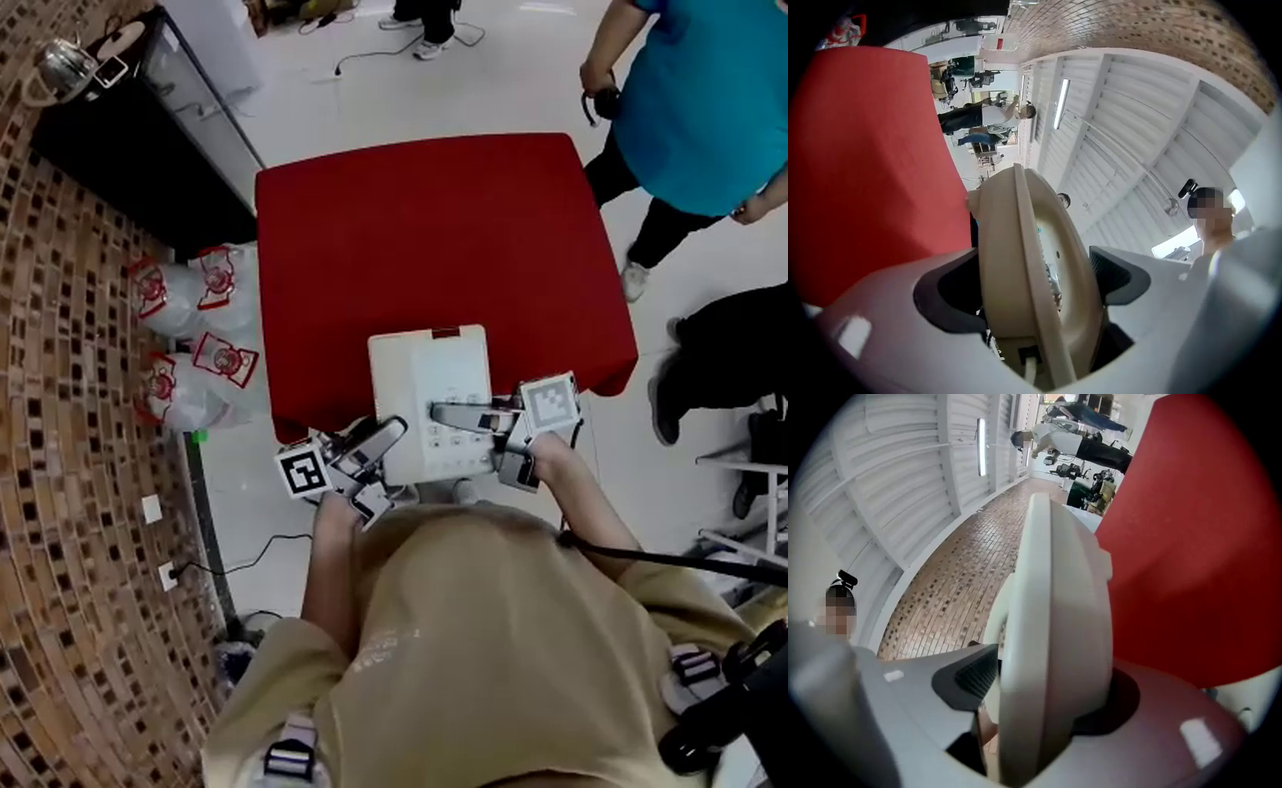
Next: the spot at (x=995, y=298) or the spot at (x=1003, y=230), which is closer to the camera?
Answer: Looks like the spot at (x=995, y=298).
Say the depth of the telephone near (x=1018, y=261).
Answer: The depth is 56 mm.
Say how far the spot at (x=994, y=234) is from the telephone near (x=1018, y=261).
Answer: Roughly 22 mm in a straight line.
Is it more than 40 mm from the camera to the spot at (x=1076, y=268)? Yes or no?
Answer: yes
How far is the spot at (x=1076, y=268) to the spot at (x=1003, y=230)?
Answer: Roughly 54 mm.
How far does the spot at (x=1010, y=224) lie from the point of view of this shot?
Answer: Close to 68 mm.
